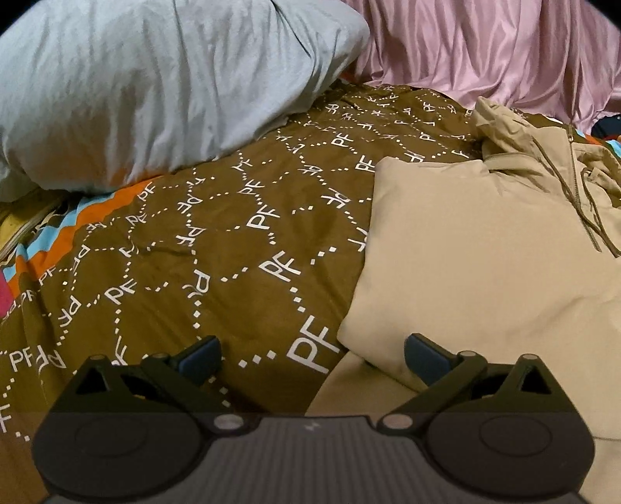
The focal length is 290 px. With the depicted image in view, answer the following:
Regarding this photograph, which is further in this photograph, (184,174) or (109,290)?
(184,174)

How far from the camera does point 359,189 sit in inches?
11.21

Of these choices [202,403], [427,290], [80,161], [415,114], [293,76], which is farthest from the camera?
[415,114]

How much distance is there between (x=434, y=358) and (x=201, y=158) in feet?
1.324

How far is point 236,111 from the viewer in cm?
38.4

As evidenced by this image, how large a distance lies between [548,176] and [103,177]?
0.600 metres

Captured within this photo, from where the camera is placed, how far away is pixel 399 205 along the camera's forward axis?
0.239 metres

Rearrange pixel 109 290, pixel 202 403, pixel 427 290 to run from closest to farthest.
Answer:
pixel 202 403, pixel 427 290, pixel 109 290

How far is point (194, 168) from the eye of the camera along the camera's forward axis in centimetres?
37.4

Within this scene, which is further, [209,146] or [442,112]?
[442,112]

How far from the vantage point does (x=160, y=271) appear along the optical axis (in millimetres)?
218

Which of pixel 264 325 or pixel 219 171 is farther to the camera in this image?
pixel 219 171

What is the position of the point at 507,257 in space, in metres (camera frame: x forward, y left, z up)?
(0.191, -0.153, 0.009)

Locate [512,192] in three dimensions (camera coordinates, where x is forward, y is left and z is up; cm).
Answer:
(24.8, -21.3, 8.2)

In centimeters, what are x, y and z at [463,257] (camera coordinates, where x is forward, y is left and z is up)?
(19.2, -11.0, 0.9)

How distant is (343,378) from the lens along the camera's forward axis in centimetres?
13.2

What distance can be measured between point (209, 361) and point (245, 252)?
0.117 m

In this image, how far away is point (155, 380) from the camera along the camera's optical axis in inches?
2.94

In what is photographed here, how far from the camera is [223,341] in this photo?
16.4 centimetres

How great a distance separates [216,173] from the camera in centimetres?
35.0

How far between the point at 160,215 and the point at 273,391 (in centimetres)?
24.7

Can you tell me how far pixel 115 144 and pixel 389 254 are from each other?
0.383 m

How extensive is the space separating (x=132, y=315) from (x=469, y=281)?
23.9cm
